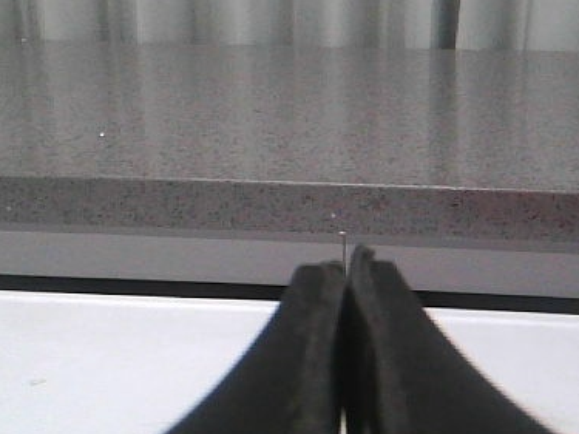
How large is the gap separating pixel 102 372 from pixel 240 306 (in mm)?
116

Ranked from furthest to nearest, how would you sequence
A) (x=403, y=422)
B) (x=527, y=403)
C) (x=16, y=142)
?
1. (x=16, y=142)
2. (x=527, y=403)
3. (x=403, y=422)

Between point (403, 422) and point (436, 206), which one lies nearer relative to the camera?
point (403, 422)

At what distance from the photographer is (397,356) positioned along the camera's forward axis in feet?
0.296

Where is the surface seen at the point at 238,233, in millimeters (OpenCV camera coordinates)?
(-38, 12, 580)

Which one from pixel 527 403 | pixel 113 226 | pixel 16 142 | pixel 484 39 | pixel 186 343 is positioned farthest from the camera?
pixel 484 39

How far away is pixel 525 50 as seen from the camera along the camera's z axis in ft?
3.680

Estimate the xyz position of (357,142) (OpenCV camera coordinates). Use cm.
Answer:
(5.9, -6.4, 65.3)

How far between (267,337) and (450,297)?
502 millimetres

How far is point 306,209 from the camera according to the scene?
563 mm

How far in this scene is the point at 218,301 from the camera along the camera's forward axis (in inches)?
23.61

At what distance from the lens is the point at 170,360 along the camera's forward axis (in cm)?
52.4

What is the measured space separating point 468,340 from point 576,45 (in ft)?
2.388

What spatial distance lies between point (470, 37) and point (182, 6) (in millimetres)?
449

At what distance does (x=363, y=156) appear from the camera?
61.4 centimetres

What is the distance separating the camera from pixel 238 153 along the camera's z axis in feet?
2.067

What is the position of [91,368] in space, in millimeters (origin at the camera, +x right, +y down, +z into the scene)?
(-128, 97, 520)

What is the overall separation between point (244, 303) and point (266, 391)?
0.514 m

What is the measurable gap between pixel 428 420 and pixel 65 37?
122.0 cm

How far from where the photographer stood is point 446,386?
3.24 inches

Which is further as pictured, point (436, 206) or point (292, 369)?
point (436, 206)

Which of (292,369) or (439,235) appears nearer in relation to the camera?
(292,369)

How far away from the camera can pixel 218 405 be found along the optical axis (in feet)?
0.266
